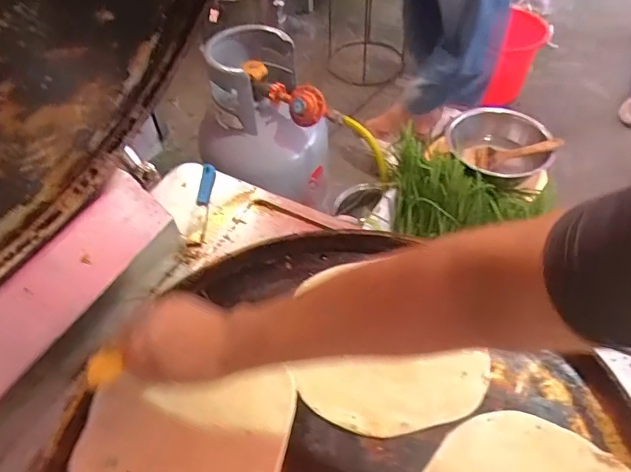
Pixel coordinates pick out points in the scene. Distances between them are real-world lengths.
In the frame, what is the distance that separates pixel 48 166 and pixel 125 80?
0.356 ft

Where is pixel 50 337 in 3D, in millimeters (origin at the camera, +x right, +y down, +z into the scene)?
(-290, 111, 534)

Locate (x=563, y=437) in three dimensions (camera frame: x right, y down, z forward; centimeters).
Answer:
(24.5, 19.9, 48.1)

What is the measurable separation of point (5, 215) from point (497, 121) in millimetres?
1026

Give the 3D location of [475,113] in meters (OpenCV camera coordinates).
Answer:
(0.366, -0.281, 1.116)

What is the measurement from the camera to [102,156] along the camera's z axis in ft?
1.71

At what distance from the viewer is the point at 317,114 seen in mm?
1001

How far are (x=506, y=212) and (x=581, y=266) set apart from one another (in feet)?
2.63

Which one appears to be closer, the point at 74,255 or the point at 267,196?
the point at 74,255

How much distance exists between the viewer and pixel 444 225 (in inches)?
41.10

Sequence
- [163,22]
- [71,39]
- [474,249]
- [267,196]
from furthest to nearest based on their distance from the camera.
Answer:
[267,196] → [163,22] → [71,39] → [474,249]

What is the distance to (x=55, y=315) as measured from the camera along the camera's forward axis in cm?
53.9

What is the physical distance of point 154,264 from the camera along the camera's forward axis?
63.7cm

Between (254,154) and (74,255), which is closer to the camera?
(74,255)

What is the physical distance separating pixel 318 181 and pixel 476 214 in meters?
0.38

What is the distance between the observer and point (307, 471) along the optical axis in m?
0.48

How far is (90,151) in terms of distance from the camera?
0.50 meters

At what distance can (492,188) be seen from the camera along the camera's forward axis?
3.292ft

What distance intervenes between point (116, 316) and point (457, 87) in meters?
1.19

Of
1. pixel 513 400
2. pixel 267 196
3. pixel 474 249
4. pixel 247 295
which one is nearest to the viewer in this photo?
pixel 474 249

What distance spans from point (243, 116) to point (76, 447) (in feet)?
2.41

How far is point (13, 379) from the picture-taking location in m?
0.51

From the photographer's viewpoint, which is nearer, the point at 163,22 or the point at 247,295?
the point at 163,22
